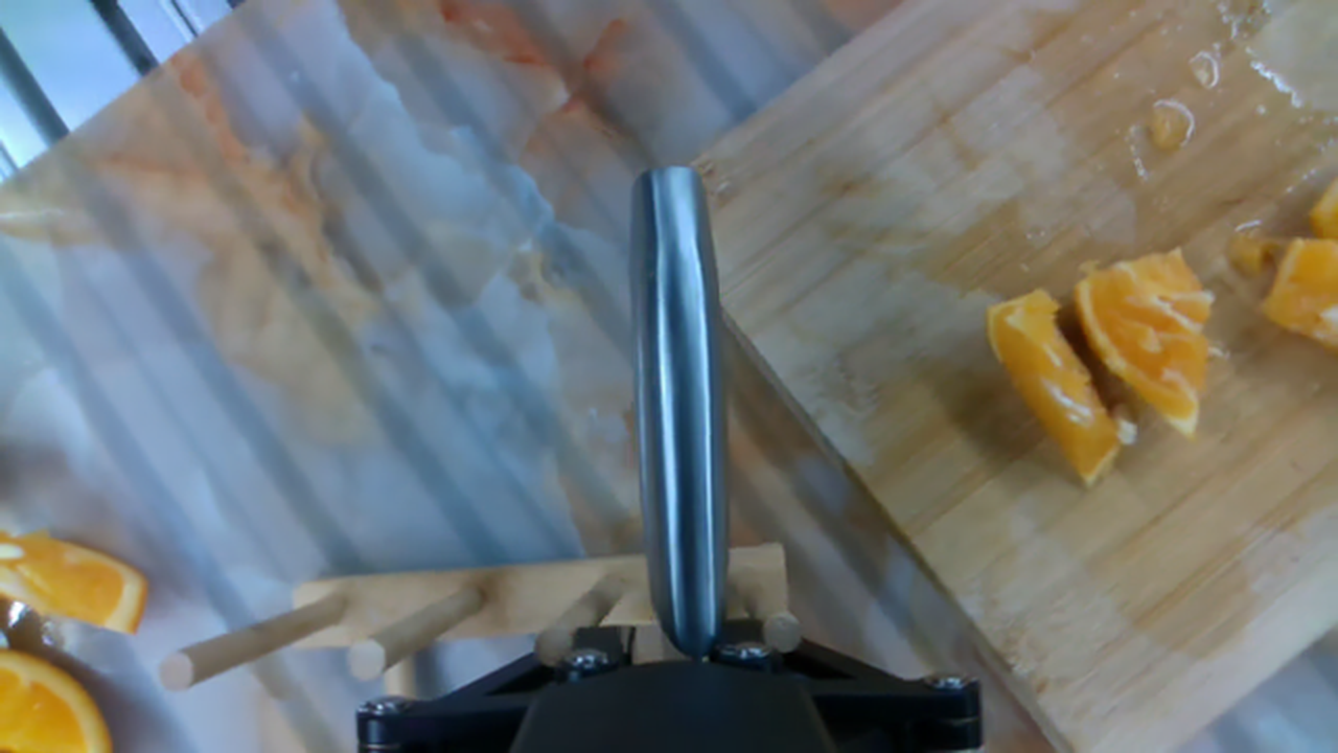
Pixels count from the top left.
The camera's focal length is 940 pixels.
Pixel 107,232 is zero centimetres above the work surface.
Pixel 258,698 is zero centimetres above the work surface.
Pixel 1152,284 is four centimetres above the work surface.
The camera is thirty-one centimetres above the work surface.
